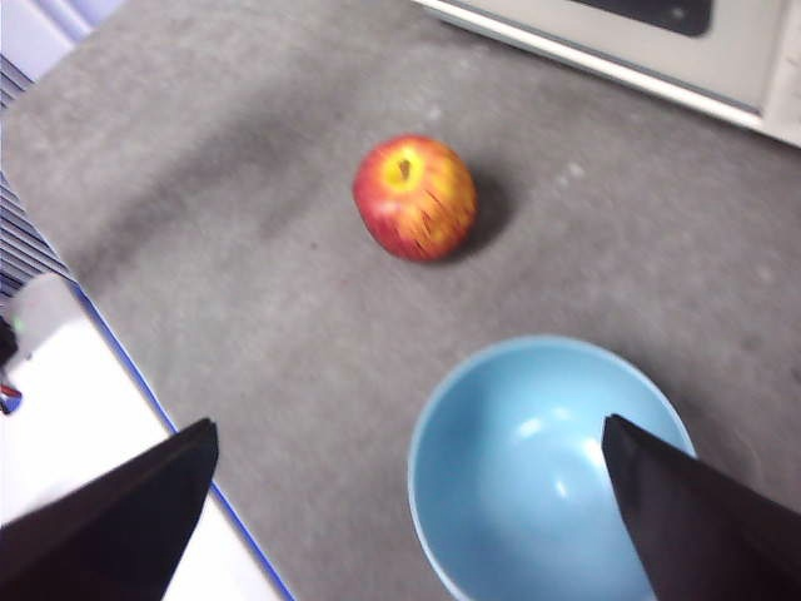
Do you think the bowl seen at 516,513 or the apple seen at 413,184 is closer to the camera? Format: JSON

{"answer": "bowl"}

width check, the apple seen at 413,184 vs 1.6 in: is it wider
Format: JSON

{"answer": true}

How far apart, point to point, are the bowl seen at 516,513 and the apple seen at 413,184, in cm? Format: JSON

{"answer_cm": 18.6}

